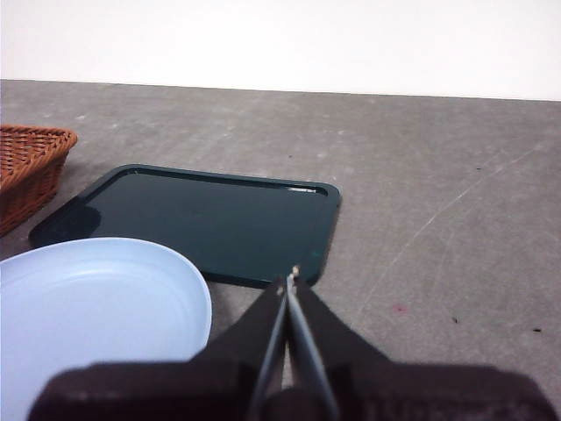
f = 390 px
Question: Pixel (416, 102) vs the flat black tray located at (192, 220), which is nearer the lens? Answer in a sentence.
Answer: Measured from the camera, the closer of pixel (416, 102) and the flat black tray located at (192, 220) is the flat black tray located at (192, 220).

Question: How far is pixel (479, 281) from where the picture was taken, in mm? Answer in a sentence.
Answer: The distance between the lens and pixel (479, 281) is 309 millimetres.

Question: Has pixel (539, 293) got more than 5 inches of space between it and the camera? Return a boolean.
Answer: True

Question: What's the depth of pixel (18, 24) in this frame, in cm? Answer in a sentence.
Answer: From the lens, pixel (18, 24) is about 80.6 centimetres away.

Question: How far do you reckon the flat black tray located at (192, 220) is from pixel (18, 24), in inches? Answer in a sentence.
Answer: Taking depth into account, the flat black tray located at (192, 220) and pixel (18, 24) are 29.0 inches apart.

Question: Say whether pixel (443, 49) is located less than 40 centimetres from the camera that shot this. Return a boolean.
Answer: False

